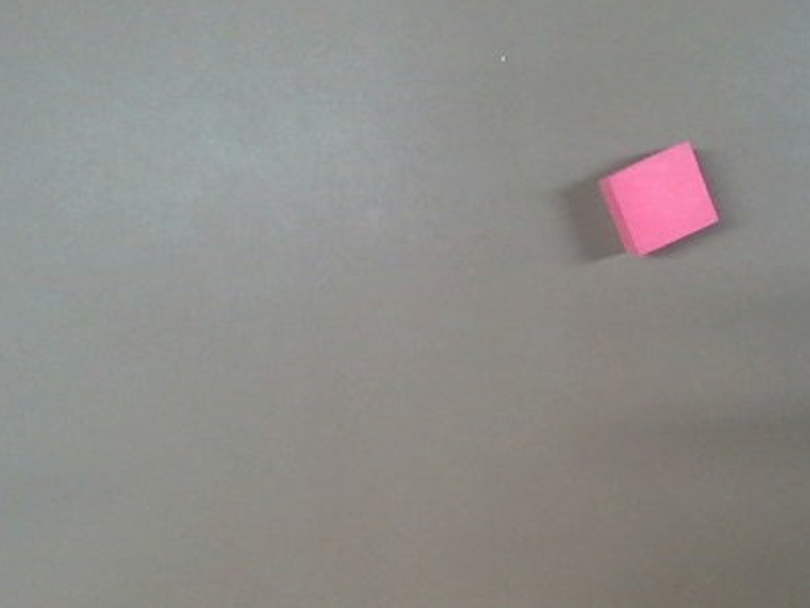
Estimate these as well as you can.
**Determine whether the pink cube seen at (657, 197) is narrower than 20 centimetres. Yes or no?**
Yes

